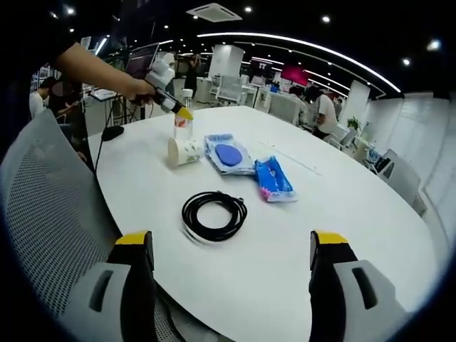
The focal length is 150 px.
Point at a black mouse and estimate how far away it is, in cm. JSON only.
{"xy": [112, 132], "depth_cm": 41.8}
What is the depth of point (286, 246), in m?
0.244
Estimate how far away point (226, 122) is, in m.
0.757
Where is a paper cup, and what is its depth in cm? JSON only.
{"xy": [182, 151], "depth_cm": 34.6}
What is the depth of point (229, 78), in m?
2.808
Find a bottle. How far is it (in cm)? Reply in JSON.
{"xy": [182, 125], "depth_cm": 42.4}
